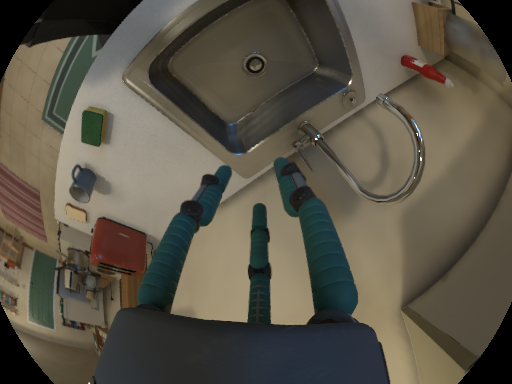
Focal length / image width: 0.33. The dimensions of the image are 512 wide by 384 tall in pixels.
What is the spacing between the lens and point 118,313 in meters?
0.03

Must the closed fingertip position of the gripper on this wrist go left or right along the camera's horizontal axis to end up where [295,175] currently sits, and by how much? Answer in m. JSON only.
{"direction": "right", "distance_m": 0.029}

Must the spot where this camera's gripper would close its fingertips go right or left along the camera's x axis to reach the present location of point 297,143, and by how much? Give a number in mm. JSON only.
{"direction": "right", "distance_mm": 120}

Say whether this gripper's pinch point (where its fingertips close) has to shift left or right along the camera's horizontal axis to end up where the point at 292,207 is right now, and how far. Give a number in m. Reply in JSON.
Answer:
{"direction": "right", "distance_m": 0.022}

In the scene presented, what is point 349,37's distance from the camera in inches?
10.43

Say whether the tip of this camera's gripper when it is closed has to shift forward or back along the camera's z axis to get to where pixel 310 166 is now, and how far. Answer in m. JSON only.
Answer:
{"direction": "forward", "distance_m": 0.249}

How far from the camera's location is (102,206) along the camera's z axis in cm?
46.0

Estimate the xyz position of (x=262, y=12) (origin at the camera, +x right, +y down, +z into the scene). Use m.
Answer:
(0.020, -0.540, 0.296)

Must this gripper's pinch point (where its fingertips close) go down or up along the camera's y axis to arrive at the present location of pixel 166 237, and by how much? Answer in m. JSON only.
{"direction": "down", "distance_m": 0.027}

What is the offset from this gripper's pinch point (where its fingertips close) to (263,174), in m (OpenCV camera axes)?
(0.029, -0.061, 0.451)

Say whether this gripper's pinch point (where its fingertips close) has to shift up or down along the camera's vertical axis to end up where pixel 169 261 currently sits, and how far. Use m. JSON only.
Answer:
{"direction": "down", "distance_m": 0.035}

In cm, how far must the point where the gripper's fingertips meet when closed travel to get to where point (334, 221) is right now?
33.2

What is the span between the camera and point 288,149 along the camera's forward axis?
0.54m

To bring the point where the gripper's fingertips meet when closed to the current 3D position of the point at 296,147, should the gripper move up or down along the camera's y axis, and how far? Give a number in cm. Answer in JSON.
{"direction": "up", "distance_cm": 12.3}

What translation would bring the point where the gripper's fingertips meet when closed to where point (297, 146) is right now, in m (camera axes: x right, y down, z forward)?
(0.120, -0.126, 0.291)

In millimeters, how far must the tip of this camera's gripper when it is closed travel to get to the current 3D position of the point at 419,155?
261

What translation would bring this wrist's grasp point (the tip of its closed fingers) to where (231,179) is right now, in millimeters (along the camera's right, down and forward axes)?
(-84, -39, 409)

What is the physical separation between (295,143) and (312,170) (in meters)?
0.10
